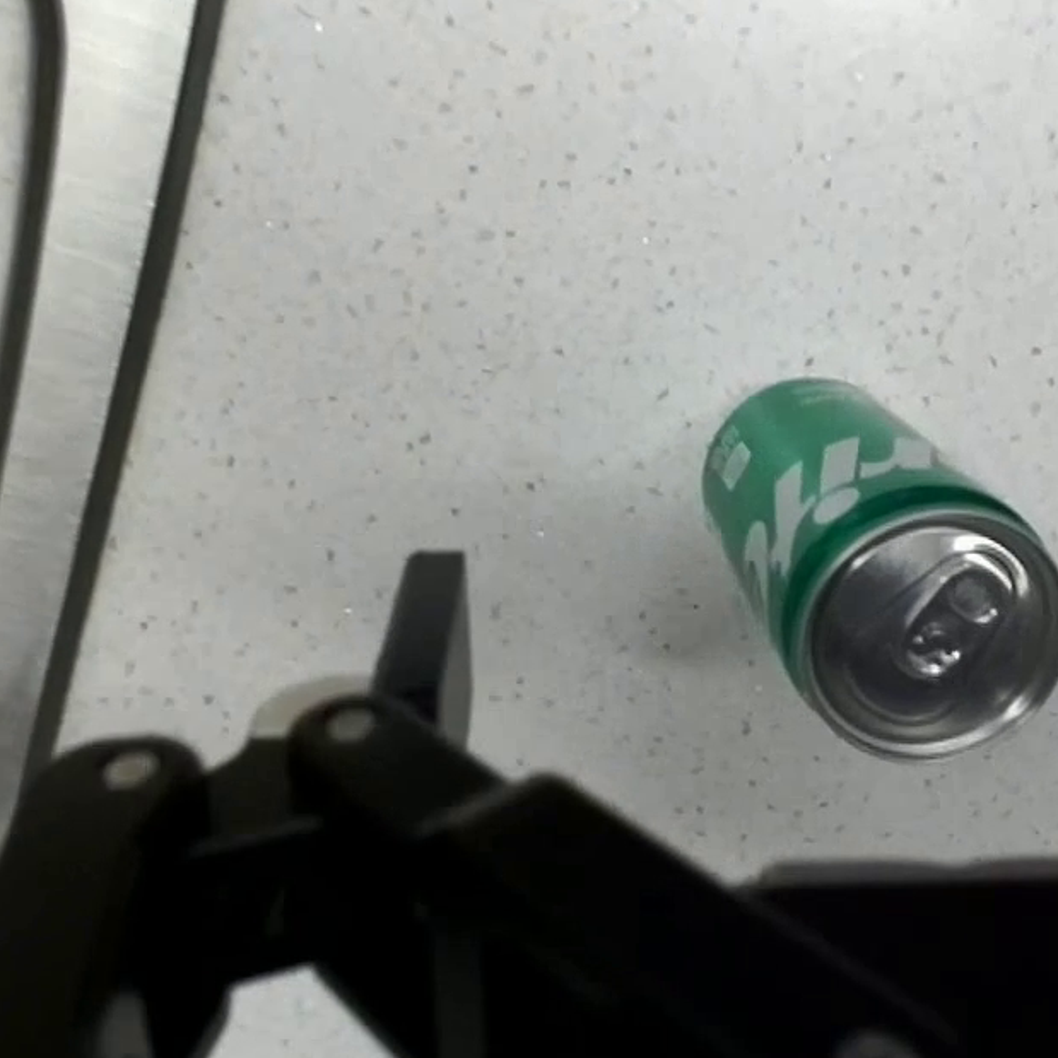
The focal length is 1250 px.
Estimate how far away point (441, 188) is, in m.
0.320
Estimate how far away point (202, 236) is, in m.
0.319
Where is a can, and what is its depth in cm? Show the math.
Location: (903, 581)
Endpoints: (782, 662), (966, 478)
Apparent size = √((966 - 782)² + (662 - 478)²) = 260 px
Actual size ≈ 5.1 cm
Distance = focal length · actual size / apparent size = 1250 · 5.1 / 260 = 24.5 cm
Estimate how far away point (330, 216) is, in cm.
32.0
